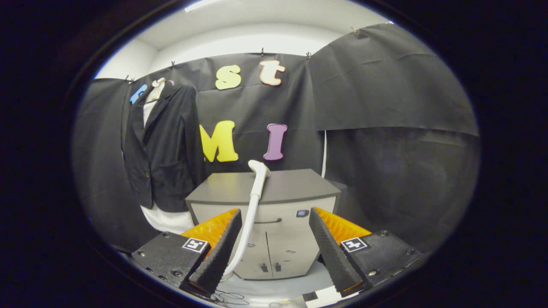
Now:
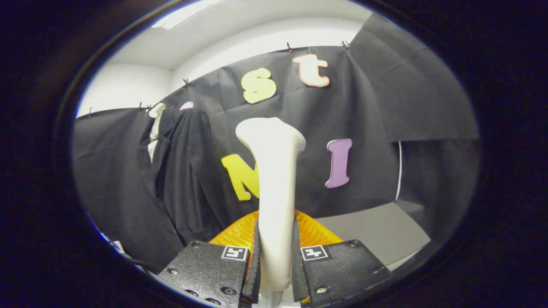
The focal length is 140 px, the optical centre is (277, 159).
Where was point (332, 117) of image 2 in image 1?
[275, 108]
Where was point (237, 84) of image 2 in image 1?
[213, 73]
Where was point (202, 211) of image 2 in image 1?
[179, 147]
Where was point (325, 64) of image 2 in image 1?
[283, 69]
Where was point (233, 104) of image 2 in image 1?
[205, 88]
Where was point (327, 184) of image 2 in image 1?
[265, 156]
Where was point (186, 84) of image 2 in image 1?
[171, 66]
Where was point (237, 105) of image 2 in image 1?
[208, 89]
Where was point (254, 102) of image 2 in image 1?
[222, 89]
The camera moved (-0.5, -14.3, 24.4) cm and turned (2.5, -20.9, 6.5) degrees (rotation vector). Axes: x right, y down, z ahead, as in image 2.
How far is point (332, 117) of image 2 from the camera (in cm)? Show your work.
In image 1: (275, 108)
Lens distortion: too large to triangulate
Depth by eye ≈ 64.1 cm
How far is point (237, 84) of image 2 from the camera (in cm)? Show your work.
In image 1: (213, 73)
Lens distortion: too large to triangulate
Depth by eye ≈ 70.0 cm
